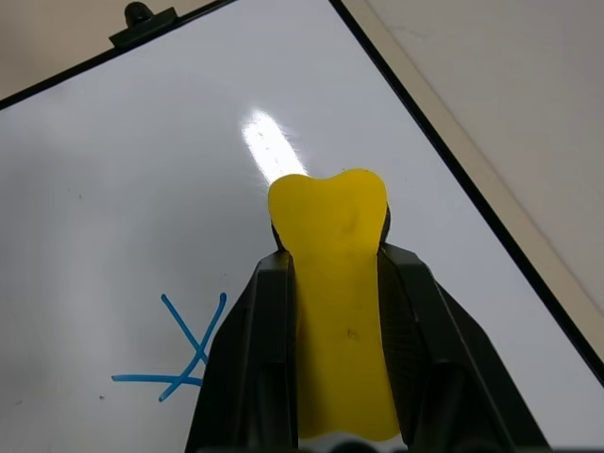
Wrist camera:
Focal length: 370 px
how much further is the crossed drawing at <199, 350> than the eraser at <335, 282> from the cam
Report lengths in cm. -> 4.2
ok so point <325, 262> and point <301, 20>, which one is further away from the camera in this shot -> point <301, 20>
What's the camera depth reading for point <364, 276>? Report lengths in cm. -> 9.0
Need to know the nearer one: point <481, 352> or point <400, 170>. -> point <481, 352>
